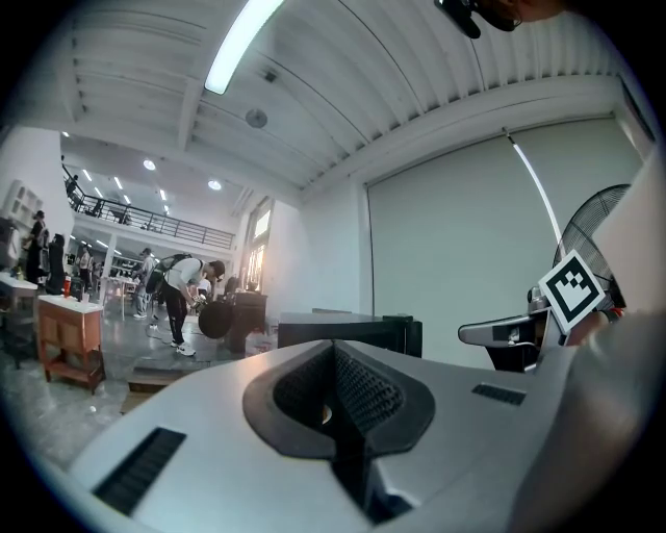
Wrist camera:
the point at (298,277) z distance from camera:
244 cm
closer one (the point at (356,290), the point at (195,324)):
the point at (356,290)
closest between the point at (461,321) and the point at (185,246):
the point at (461,321)
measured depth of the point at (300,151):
196 cm
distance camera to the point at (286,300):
253 cm
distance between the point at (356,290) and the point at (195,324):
384 cm
